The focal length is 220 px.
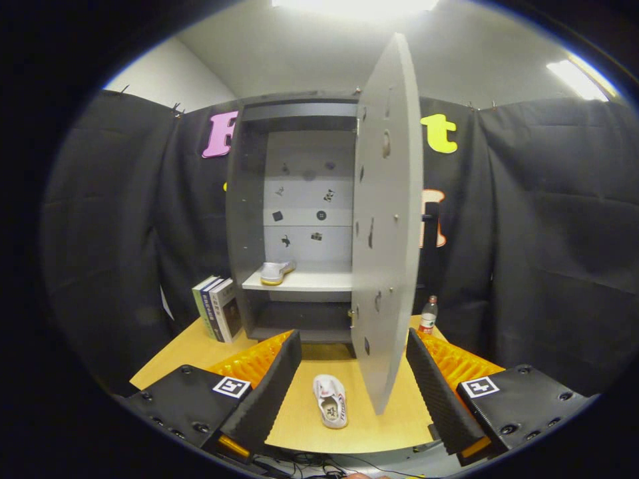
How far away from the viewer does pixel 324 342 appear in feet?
0.656

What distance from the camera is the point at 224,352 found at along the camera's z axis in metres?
0.233

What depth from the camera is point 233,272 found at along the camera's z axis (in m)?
0.192

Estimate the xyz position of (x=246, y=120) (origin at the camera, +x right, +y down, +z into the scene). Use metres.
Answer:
(-0.078, -0.133, 0.176)

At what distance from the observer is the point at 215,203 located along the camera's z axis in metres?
0.346

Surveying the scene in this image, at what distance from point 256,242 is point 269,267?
0.056 metres

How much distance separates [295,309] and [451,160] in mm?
336

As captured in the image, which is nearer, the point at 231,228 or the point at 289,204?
the point at 231,228

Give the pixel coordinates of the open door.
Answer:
[387,226]

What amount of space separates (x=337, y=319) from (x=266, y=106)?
0.272 m

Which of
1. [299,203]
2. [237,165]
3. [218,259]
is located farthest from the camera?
[218,259]

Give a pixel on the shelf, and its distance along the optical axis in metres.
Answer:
(315, 281), 0.211 metres

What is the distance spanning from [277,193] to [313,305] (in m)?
0.166

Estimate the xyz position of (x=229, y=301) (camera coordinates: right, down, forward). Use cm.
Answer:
(-11.5, 8.6, 24.7)

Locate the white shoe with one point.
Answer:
[331,400]

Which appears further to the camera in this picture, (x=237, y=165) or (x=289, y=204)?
(x=289, y=204)

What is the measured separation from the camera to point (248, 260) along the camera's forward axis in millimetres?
222

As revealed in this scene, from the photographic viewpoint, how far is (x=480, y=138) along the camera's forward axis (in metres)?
0.251

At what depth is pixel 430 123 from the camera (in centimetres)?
26.6

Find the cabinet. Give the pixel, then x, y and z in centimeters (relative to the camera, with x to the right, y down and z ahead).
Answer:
[247, 199], at (-7.6, -4.7, 21.9)

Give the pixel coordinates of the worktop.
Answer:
(301, 426)

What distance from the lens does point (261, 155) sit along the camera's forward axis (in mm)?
235
